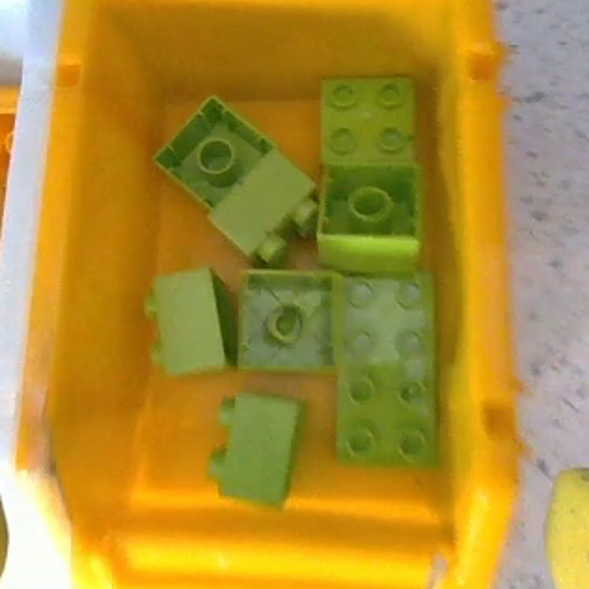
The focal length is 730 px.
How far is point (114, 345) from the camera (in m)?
0.224
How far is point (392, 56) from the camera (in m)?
0.234
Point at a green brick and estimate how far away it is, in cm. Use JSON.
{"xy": [250, 468], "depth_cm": 21.5}
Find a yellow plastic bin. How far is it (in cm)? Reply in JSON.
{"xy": [407, 543], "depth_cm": 19.9}
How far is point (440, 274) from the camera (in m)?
0.232
